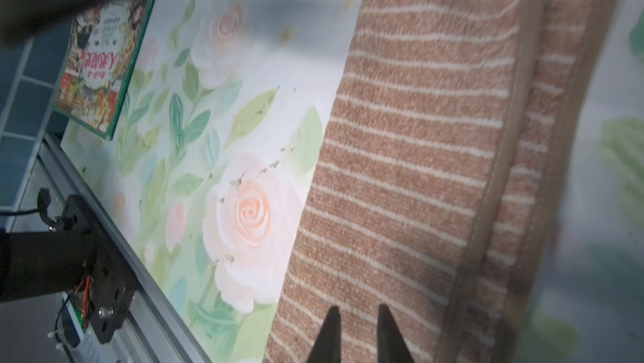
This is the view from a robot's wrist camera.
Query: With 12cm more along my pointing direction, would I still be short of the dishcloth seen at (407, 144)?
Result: No
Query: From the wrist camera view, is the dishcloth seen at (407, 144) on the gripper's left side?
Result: No
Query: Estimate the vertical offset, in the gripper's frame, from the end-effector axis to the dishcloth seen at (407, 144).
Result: Up by 3.7cm
